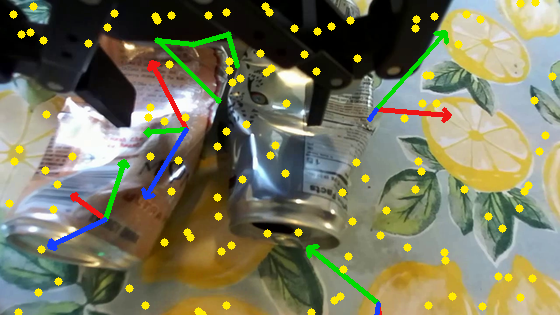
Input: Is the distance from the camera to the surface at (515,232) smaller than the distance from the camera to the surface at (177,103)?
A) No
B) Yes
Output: A)
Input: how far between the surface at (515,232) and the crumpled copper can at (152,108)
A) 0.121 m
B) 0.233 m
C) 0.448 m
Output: B)
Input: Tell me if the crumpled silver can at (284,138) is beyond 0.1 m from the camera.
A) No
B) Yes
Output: B)
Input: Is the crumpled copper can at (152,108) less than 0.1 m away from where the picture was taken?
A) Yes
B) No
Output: B)
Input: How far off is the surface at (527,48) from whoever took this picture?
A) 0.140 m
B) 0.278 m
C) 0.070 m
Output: B)
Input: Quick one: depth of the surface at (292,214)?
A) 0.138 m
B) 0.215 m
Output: A)
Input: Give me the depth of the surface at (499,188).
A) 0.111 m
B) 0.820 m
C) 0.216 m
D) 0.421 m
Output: C)
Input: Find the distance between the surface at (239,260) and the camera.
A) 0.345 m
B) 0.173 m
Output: B)
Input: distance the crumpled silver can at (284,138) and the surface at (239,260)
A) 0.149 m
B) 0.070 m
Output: B)
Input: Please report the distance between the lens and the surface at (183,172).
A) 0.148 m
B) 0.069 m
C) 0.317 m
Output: A)
